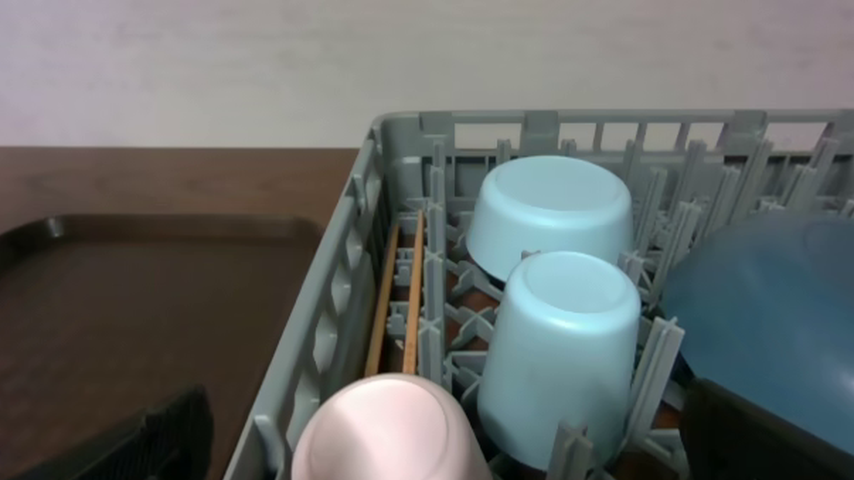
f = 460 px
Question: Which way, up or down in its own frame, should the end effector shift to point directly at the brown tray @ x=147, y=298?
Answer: down

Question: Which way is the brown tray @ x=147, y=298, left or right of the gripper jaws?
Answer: left

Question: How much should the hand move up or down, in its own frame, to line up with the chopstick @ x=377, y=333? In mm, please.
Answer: down by 100 millimeters

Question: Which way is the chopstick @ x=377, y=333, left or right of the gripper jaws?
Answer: left

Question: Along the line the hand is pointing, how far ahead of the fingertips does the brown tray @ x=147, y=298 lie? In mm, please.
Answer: about 232 millimeters

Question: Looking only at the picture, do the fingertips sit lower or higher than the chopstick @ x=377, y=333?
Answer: lower

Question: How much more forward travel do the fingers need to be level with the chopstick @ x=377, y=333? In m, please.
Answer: about 0.176 meters

